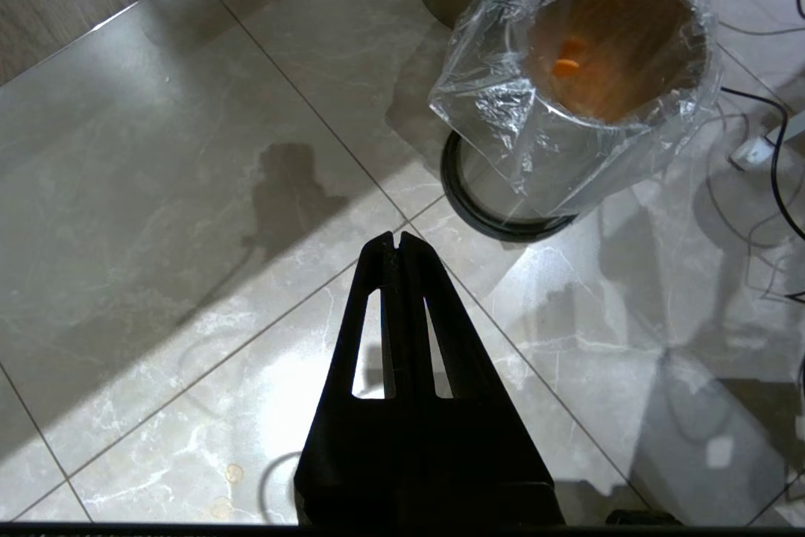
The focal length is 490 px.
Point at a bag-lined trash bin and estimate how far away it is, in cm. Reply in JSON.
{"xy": [575, 92], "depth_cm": 67.0}
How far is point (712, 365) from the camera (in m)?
0.715
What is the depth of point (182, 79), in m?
0.857
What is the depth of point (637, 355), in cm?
72.2
